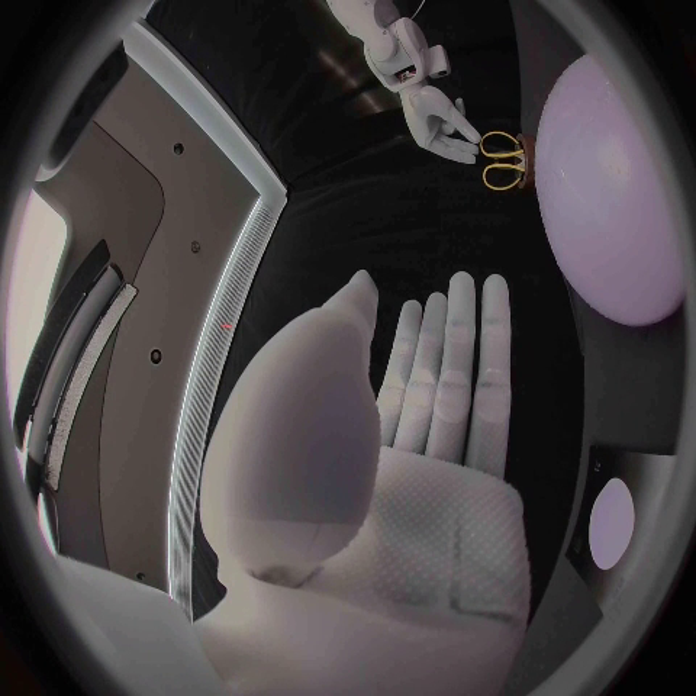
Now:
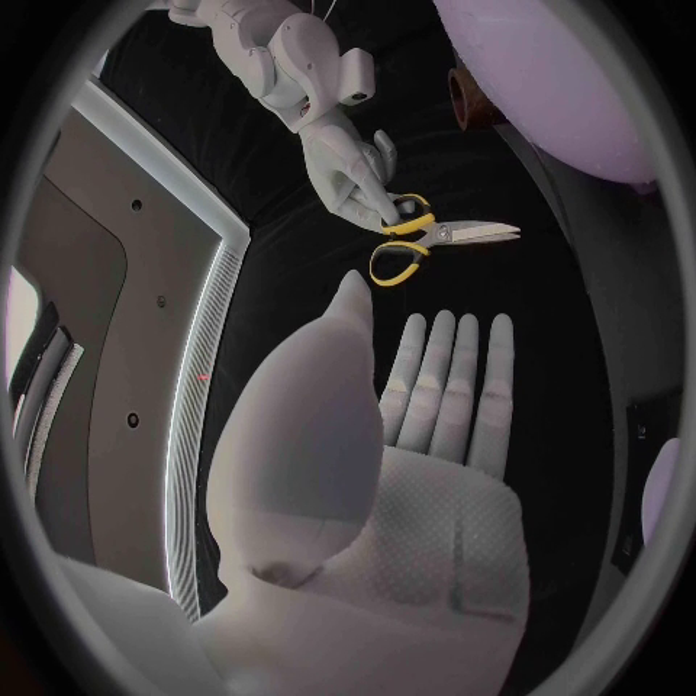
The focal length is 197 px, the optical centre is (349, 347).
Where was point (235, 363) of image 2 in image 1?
[262, 319]
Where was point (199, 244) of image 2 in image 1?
[236, 196]
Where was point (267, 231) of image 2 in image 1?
[305, 197]
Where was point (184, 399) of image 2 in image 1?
[208, 344]
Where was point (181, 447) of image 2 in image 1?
[199, 389]
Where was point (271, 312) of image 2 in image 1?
[304, 279]
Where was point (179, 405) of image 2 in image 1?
[201, 349]
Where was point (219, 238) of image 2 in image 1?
[257, 194]
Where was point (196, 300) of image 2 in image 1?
[228, 251]
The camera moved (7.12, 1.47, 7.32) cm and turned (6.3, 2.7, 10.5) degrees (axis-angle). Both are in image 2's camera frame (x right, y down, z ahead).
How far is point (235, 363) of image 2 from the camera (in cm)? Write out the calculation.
Match in image 1: (262, 319)
Lens distortion: too large to triangulate
Estimated depth ≈ 101.2 cm
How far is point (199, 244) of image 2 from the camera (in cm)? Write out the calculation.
Match in image 1: (236, 196)
Lens distortion: too large to triangulate
Estimated depth ≈ 107.3 cm
